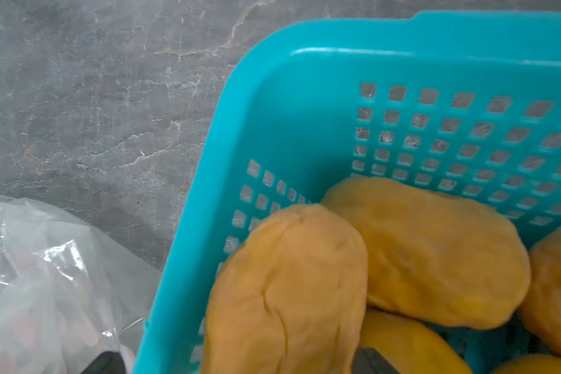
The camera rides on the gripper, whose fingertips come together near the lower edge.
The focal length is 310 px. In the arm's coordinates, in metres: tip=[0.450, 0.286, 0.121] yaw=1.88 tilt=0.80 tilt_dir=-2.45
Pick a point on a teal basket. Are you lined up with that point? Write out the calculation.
Teal basket: at (524, 113)
Going straight down, the gripper lands at: (240, 364)
Gap right in the picture ≈ 0.094 m
Gap up in the picture ≈ 0.076 m
Picture right, in the arm's axes = (cos(yaw), sin(yaw)) = (cos(1.88), sin(1.88)) = (-0.304, 0.953)
Picture up, in the arm's axes = (-sin(yaw), cos(yaw)) = (-0.953, -0.304)
Move = gap right × picture right + gap up × picture up = 0.094 × (-0.304, 0.953) + 0.076 × (-0.953, -0.304) = (-0.101, 0.066) m
Target = tip + move = (0.450, 0.286) + (-0.101, 0.066) = (0.349, 0.352) m
Length of the move = √((-0.101)² + 0.066²) = 0.121 m
Lined up (within 0.02 m)? 0.121 ≥ 0.02, so no
